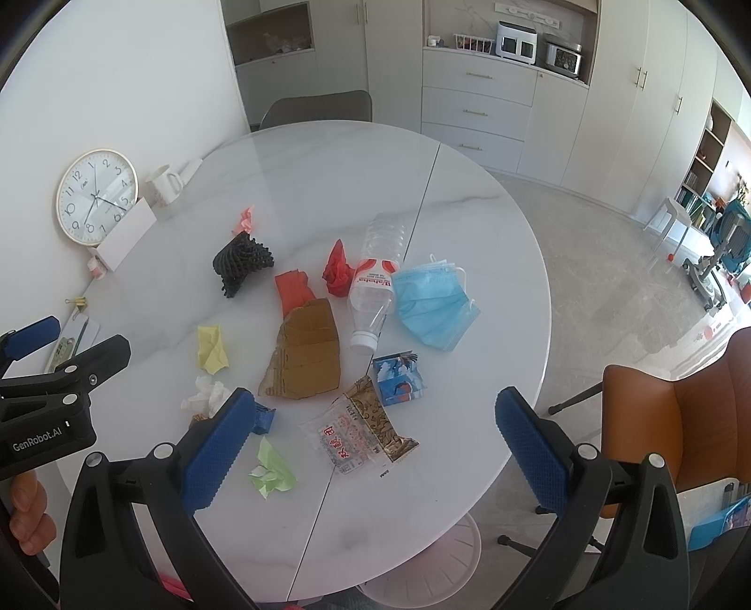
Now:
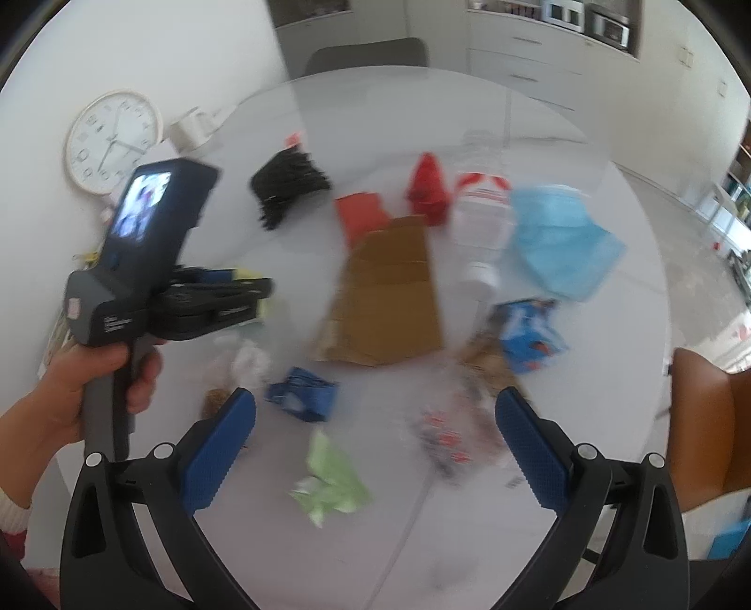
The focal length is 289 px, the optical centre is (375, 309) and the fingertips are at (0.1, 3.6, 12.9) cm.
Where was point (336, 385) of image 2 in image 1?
[274, 411]
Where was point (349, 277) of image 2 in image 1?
[283, 339]
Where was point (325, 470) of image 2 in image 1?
[268, 463]
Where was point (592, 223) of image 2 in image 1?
[461, 291]
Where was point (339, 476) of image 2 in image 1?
[277, 468]
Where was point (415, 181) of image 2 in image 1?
[328, 265]
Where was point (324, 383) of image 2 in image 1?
[267, 409]
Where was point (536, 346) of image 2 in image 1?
[402, 386]
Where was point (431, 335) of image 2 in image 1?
[333, 379]
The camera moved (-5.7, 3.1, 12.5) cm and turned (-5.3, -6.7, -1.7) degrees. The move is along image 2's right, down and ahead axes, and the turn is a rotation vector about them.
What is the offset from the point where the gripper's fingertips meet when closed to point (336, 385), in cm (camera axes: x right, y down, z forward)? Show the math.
Match in image 1: (274, 411)
Lens distortion: too large to triangulate
Estimated depth ≈ 20.1 cm
Right of the camera ≈ -2.8 cm
Down from the camera ≈ 5.5 cm
Offset = (right, down, depth) - fingertips = (-2.8, 5.5, 20.1) - (0.1, 3.6, 12.9) = (-2.9, 1.9, 7.2) cm
If I closed now, would that point be between the fingertips? no
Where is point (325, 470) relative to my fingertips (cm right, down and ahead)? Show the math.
Match in image 1: (268, 463)
Lens distortion: too large to triangulate
Estimated depth ≈ 17.2 cm
Right of the camera ≈ -3.4 cm
Down from the camera ≈ 11.0 cm
Offset = (right, down, depth) - fingertips = (-3.4, 11.0, 17.2) - (0.1, 3.6, 12.9) = (-3.5, 7.4, 4.3) cm
If I closed now, would that point be between the fingertips? no
